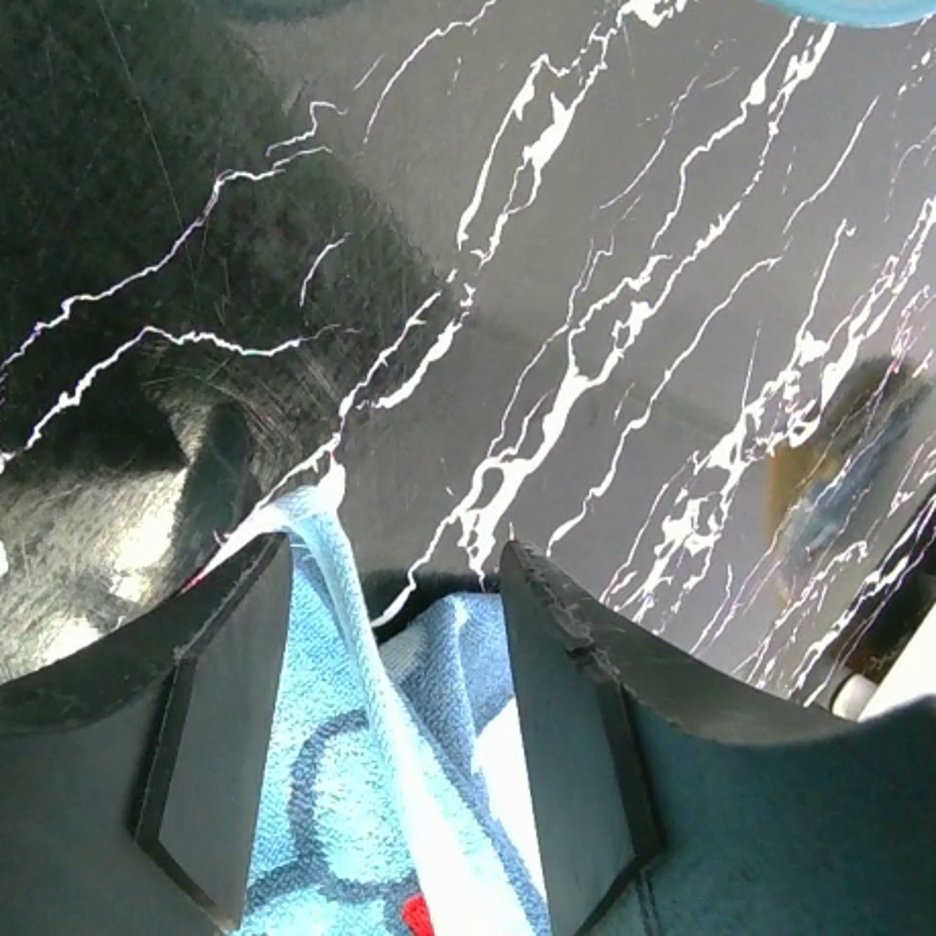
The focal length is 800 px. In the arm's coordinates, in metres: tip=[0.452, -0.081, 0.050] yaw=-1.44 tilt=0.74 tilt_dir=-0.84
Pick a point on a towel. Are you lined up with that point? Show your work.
Towel: pixel (394, 822)
Where the gripper would land if lowered vertically: (293, 477)
Error right in the picture ~ 0.004 m
Error up in the picture ~ -0.083 m
Picture right, in the arm's axes = (cos(yaw), sin(yaw)) = (cos(-1.44), sin(-1.44)) = (0.130, -0.991)
Picture up, in the arm's axes = (-sin(yaw), cos(yaw)) = (0.991, 0.130)
Move = error right * picture right + error up * picture up = 0.004 * (0.130, -0.991) + (-0.083) * (0.991, 0.130) = (-0.082, -0.015) m
New position = tip + move = (0.452, -0.081) + (-0.082, -0.015) = (0.370, -0.096) m
Length of the move = sqrt((-0.082)**2 + (-0.015)**2) = 0.083 m
Lined up (within 0.02 m)? 0.083 >= 0.02, so no
